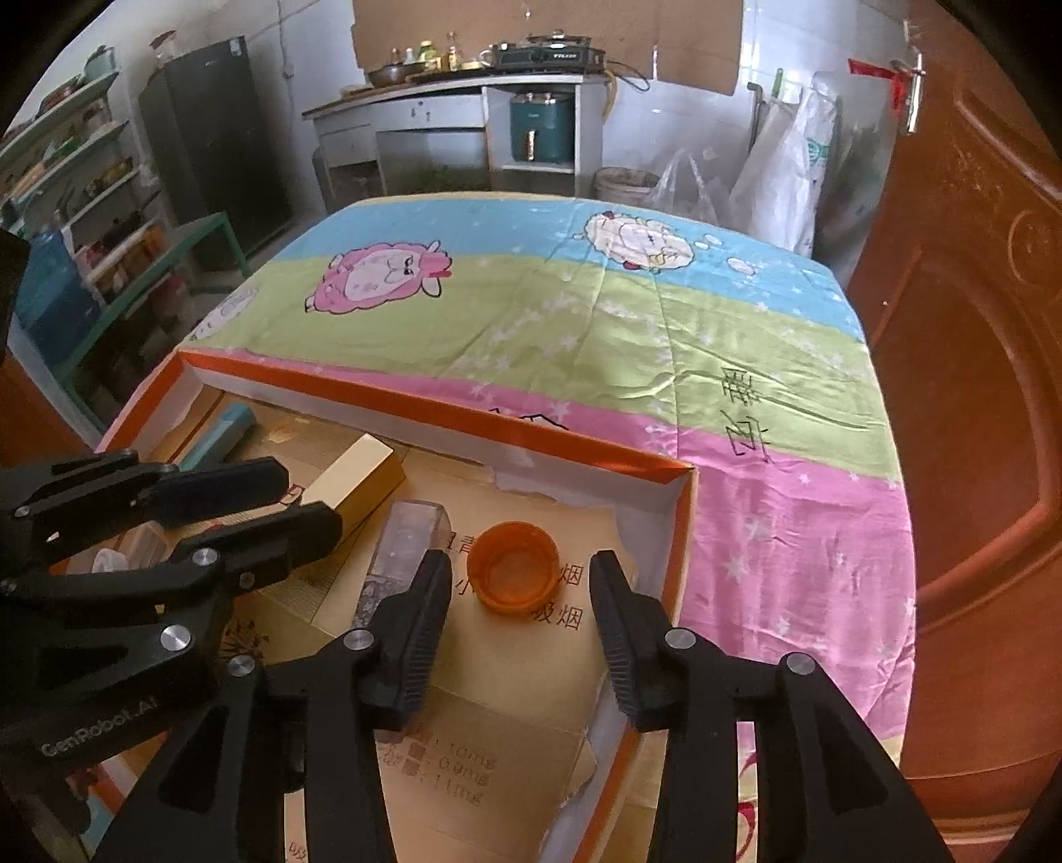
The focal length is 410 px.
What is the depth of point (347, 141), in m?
1.23
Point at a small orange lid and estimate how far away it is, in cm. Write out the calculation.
Position in the image: (514, 561)
Opposite edges: (466, 568), (559, 568)
Size in the image = 559 - 466 = 93 px
Real size ~ 3.0 cm
Distance = focal length * real size / size in the image = 410 * 3.0 / 93 = 13.2 cm
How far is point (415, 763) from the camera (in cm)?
10.0
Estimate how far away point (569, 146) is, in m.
1.15
